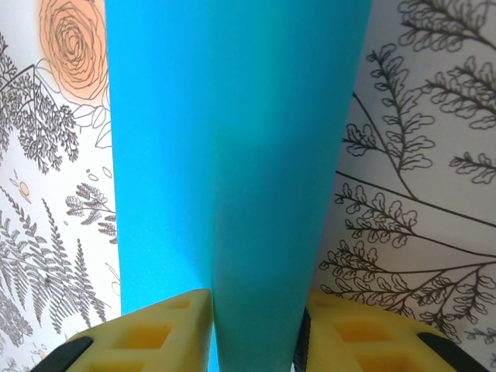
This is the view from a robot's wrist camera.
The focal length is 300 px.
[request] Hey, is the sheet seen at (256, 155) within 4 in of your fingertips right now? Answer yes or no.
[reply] yes
